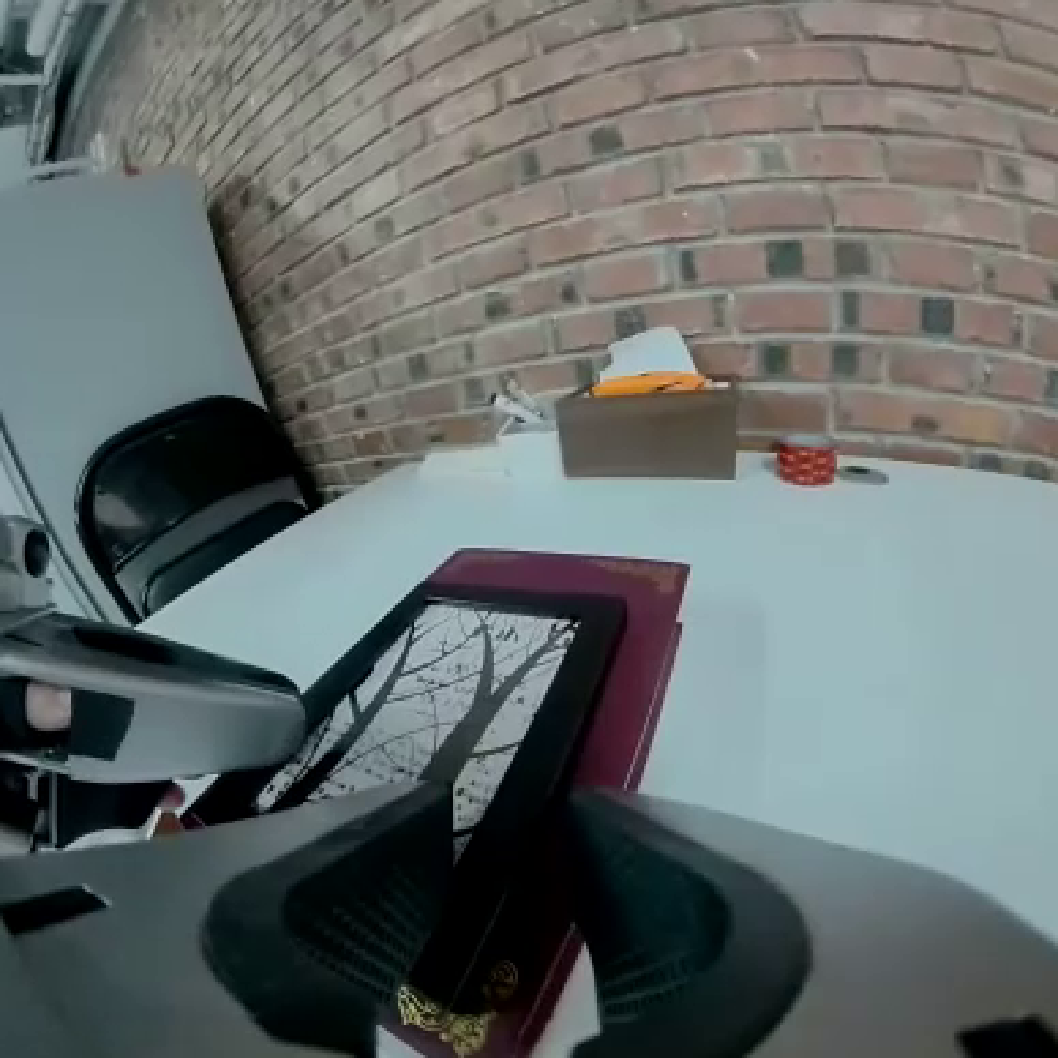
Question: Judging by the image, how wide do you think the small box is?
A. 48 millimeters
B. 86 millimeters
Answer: B.

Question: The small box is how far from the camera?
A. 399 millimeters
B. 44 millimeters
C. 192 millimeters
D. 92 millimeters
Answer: A.

